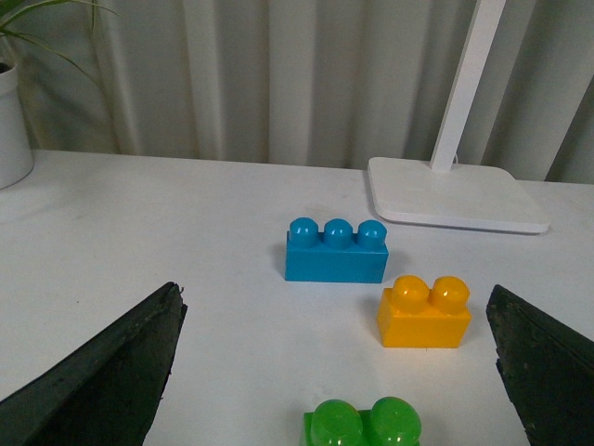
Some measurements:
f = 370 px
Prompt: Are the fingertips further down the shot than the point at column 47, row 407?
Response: No.

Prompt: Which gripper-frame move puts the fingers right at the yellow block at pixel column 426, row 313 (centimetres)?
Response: Move 9cm right, 13cm down and 13cm forward.

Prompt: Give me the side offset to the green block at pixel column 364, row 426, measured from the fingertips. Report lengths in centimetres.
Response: Just about 3cm right.

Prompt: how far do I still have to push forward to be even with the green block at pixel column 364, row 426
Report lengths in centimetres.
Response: Around 4cm forward.

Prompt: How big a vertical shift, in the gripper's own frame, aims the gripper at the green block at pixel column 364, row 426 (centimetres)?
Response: You need 13cm down.

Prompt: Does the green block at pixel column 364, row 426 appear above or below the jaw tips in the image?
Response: In the image, the green block at pixel column 364, row 426 is below the jaw tips.

